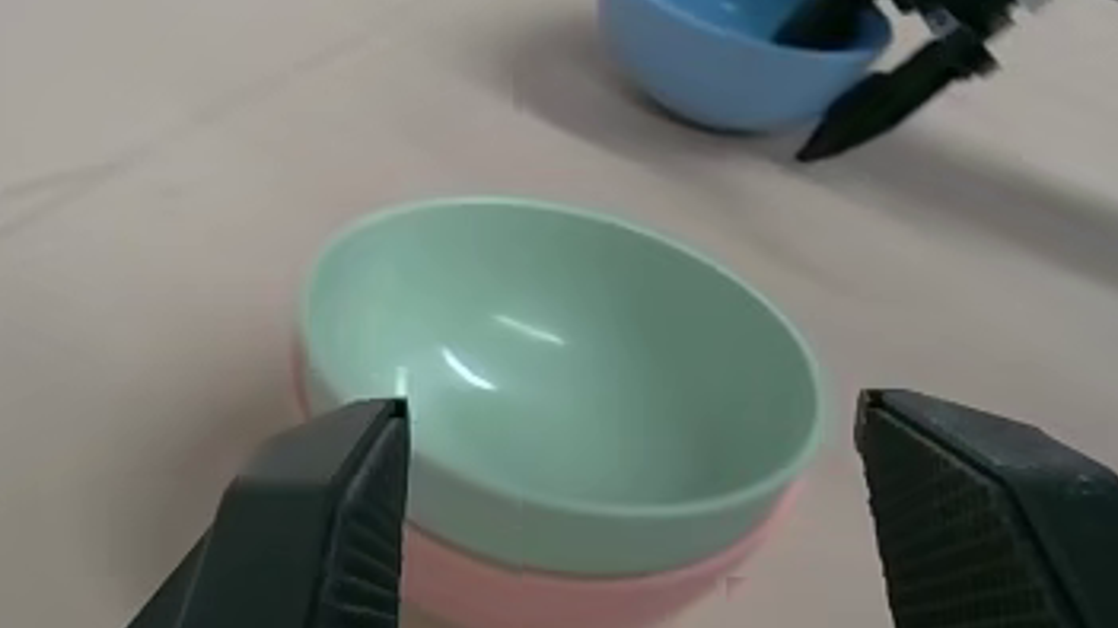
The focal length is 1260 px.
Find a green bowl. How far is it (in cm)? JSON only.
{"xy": [609, 400], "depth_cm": 35.6}
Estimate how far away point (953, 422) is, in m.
0.091
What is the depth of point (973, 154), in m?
0.570
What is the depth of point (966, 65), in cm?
48.8
